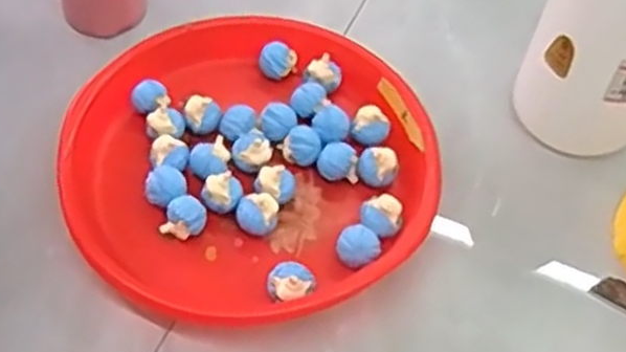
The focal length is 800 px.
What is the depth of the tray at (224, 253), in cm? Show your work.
Edge pixels: (54, 170), (442, 170)
Physical size ≈ 27.3 cm
Size in the image = 442 − 54 = 388 px
Distance from the camera = focal length × physical size / size in the image = 800 × 27.3 / 388 = 56.3 cm
